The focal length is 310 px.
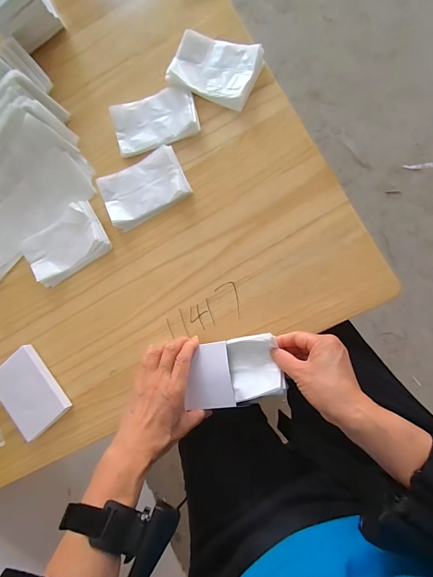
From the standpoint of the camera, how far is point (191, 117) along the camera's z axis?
0.449 metres

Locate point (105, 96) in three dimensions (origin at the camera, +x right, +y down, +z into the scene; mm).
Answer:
(-186, -321, 511)

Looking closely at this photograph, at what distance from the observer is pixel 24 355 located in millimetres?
472

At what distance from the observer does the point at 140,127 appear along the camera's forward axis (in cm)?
47.3

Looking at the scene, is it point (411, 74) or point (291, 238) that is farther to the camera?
point (411, 74)

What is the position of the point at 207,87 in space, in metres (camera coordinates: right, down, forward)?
(-0.014, -0.300, 0.457)

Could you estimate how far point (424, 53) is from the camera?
908 mm

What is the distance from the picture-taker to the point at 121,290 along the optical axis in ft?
1.586

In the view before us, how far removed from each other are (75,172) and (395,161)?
81.5 centimetres

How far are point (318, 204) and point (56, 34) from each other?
51.5 centimetres

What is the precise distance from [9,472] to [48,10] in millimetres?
724

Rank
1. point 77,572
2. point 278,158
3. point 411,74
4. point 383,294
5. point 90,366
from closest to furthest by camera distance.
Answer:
1. point 77,572
2. point 383,294
3. point 278,158
4. point 90,366
5. point 411,74

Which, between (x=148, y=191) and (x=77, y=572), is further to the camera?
(x=148, y=191)

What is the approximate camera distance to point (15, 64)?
0.466 m

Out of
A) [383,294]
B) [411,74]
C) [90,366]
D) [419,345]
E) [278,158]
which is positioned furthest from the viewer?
[411,74]

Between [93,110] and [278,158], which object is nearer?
[278,158]

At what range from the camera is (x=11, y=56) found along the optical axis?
464 mm

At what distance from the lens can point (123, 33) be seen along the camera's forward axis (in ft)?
1.661

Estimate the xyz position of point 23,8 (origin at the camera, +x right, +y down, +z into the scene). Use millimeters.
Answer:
(-283, -410, 448)

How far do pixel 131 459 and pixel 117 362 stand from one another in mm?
184

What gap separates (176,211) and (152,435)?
0.306m

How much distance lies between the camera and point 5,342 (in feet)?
1.654

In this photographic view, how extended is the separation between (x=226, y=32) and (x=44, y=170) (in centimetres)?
35.1
